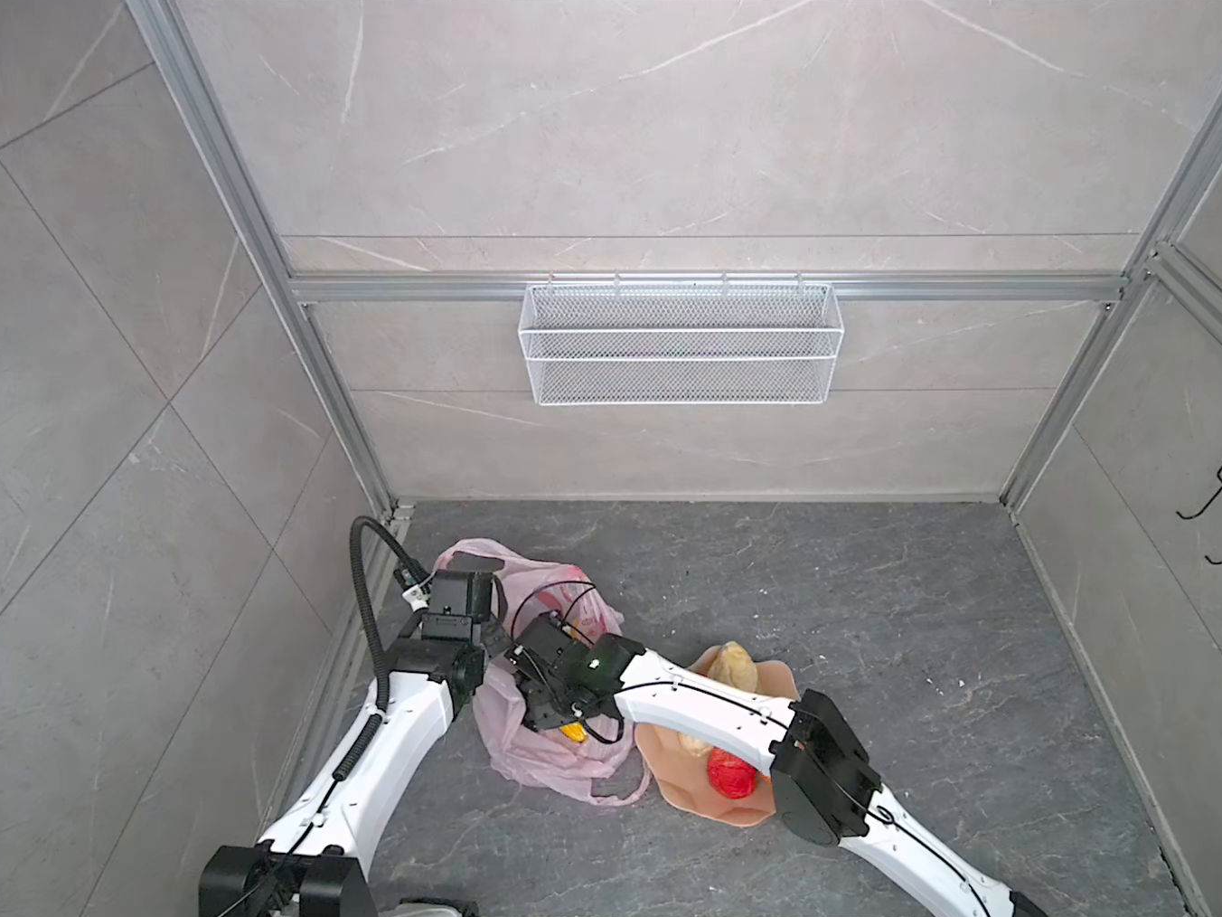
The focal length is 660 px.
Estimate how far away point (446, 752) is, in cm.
92.2
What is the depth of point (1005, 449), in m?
1.192
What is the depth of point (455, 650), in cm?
60.3
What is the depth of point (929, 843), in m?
0.643
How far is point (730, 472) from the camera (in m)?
1.215
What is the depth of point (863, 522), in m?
1.209
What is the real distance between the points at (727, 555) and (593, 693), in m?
0.521
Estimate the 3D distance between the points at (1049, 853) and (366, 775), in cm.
81.8
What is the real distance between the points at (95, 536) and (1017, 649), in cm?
118.8
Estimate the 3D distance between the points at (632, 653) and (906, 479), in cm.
77.9
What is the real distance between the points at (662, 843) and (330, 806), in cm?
49.2
